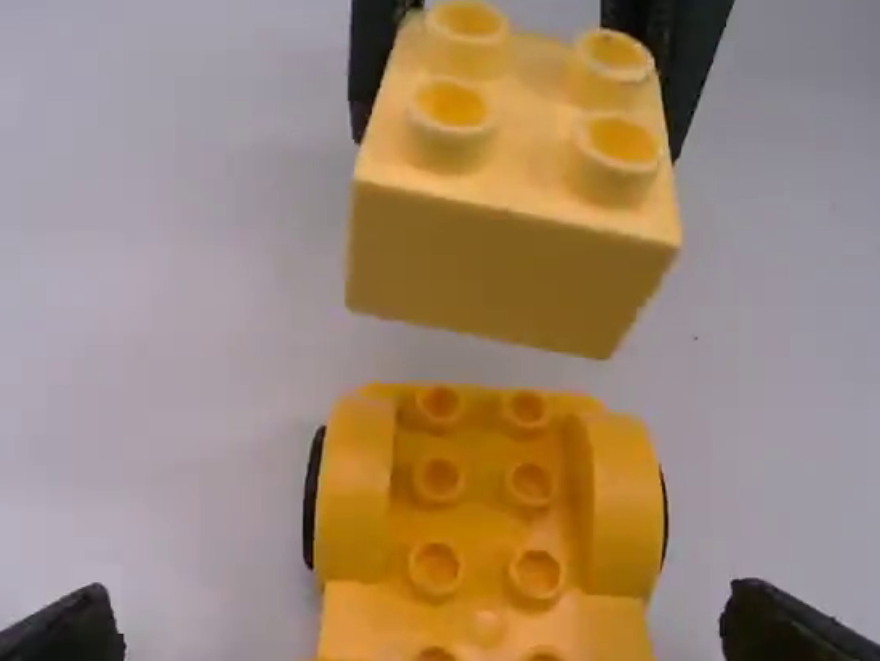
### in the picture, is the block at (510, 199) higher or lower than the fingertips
higher

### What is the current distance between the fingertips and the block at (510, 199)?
6 cm

